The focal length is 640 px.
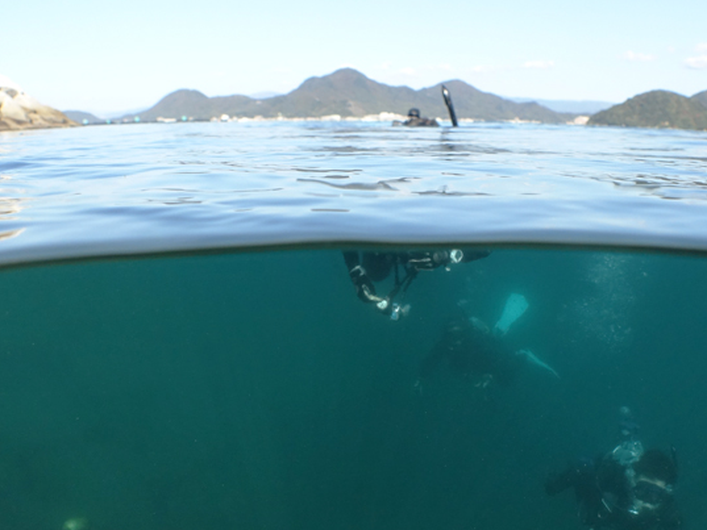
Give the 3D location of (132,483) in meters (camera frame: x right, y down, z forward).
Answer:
(-3.25, 3.29, 10.38)

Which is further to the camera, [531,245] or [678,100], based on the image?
[678,100]

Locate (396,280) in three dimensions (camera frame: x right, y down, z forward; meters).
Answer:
(0.65, 0.22, 9.07)

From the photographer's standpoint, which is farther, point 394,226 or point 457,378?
point 457,378

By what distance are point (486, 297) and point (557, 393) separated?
3.56 m

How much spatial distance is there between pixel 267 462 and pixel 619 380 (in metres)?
7.02

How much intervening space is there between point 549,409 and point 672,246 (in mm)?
5756

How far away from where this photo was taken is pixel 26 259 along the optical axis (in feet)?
27.1

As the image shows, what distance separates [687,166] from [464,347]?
608 cm

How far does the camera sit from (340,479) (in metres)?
10.8

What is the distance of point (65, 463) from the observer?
9.94 meters

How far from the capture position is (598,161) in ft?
41.3

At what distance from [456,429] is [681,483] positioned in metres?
4.13

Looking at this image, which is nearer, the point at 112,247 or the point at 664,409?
the point at 112,247

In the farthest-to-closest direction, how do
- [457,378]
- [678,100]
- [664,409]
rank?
[678,100] > [664,409] > [457,378]

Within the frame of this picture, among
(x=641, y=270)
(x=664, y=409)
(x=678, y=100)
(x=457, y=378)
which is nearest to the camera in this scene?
(x=641, y=270)

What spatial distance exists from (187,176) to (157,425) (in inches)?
163

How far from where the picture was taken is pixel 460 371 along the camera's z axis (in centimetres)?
1056

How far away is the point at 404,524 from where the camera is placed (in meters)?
9.89

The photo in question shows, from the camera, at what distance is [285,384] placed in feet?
42.0

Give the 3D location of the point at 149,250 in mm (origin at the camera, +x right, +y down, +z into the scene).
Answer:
(-2448, -188, 8335)

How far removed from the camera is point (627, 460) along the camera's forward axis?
8173 mm

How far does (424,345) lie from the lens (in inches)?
467
